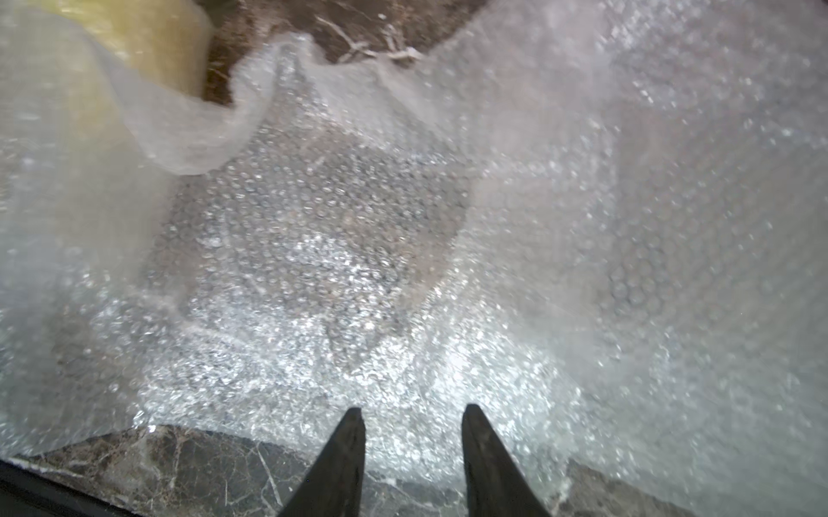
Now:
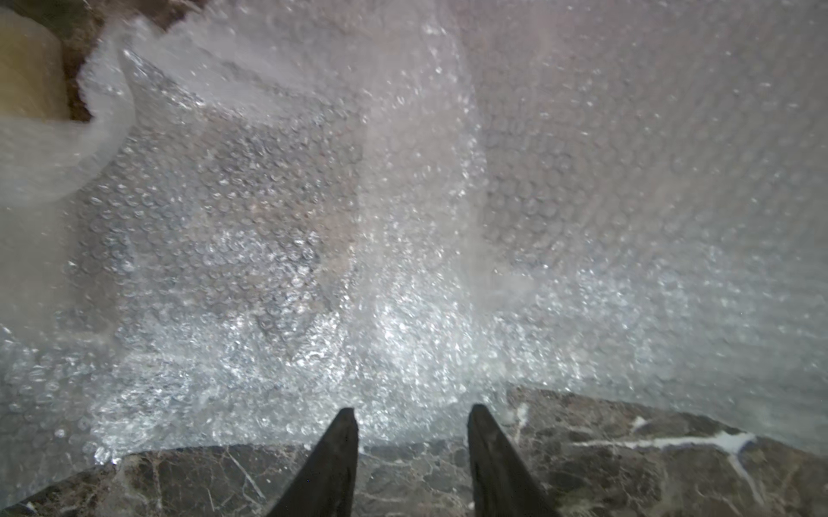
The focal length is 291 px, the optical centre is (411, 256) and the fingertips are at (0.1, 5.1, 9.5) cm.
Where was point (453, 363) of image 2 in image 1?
[522, 422]
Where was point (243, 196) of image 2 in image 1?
[341, 206]
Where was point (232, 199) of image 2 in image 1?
[330, 206]
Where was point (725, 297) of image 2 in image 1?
[794, 426]
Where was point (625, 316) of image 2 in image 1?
[690, 418]
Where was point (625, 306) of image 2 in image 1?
[691, 409]
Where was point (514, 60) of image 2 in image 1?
[625, 154]
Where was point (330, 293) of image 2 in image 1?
[405, 319]
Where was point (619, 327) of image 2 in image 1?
[681, 427]
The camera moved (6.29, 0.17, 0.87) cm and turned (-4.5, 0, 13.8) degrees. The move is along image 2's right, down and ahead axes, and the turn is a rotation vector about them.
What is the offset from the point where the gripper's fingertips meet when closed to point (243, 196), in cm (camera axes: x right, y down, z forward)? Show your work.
In image 1: (341, 206)
Lens distortion: small
With the camera's turn undone = (341, 206) rotated by (4.5, 0, -13.8) degrees = (327, 201)
Shift in x = 327 - 243 = 84 px
Pixels from centre = 327 - 411 = -84 px
Depth = (focal length · move right - pixels from centre · move ahead) / shift = (291 · 6.29 - (-84) · 0.87) / 84 = (1830.39 - (-73.08)) / 84 = 1903.47 / 84 = 22.7 cm
Right of the camera ≈ -13.2 cm
Down from the camera ≈ -4.4 cm
From the fingertips = (right, down, depth) - fingertips = (-13.2, -4.4, 22.7) - (0.1, 5.1, 9.5) = (-13.3, -9.5, 13.2) cm
Would closing now pinch that exact spot? no
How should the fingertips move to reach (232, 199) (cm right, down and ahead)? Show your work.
In image 1: (330, 206)
Lens distortion: small
With the camera's turn undone = (330, 206) rotated by (4.5, 0, -13.8) degrees = (316, 204)
Shift in x = 316 - 232 = 84 px
Pixels from centre = 316 - 411 = -95 px
Depth = (focal length · move right - pixels from centre · move ahead) / shift = (291 · 6.29 - (-95) · 0.87) / 84 = (1830.39 - (-82.65)) / 84 = 1913.04 / 84 = 22.8 cm
Right of the camera ≈ -14.2 cm
Down from the camera ≈ -4.2 cm
From the fingertips = (right, down, depth) - fingertips = (-14.2, -4.2, 22.8) - (0.1, 5.1, 9.5) = (-14.3, -9.3, 13.3) cm
Would closing now pinch that exact spot? no
